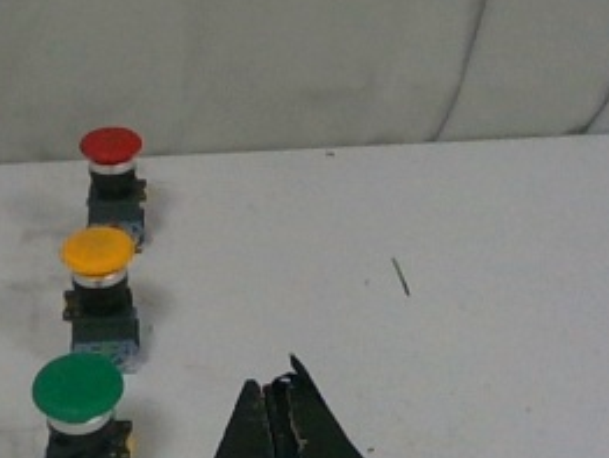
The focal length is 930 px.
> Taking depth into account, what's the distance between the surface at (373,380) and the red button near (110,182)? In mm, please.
192
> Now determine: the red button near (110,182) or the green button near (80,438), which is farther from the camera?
red button
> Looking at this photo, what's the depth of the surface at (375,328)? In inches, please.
21.2
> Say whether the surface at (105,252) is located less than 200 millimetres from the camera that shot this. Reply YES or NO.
NO
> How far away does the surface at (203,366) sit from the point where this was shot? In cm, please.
50.2
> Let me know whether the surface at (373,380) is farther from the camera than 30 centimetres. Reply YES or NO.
YES
